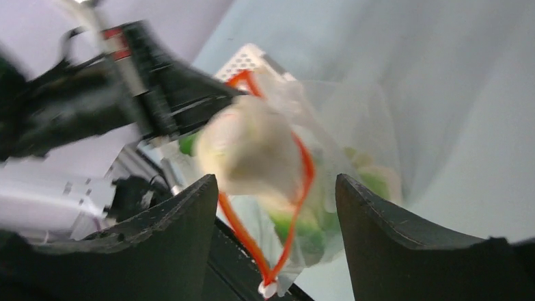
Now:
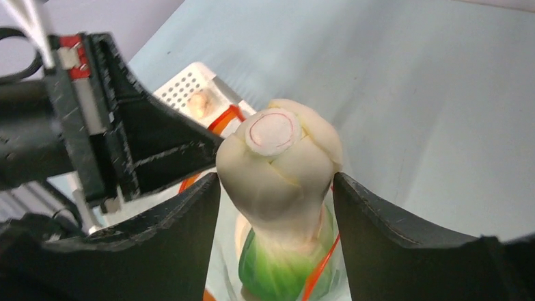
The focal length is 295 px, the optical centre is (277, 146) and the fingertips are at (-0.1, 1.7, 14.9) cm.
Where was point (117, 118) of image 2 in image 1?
[153, 82]
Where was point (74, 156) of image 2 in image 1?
[126, 112]
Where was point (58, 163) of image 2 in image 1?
[120, 117]
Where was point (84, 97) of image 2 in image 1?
[126, 70]
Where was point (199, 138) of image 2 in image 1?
[218, 92]
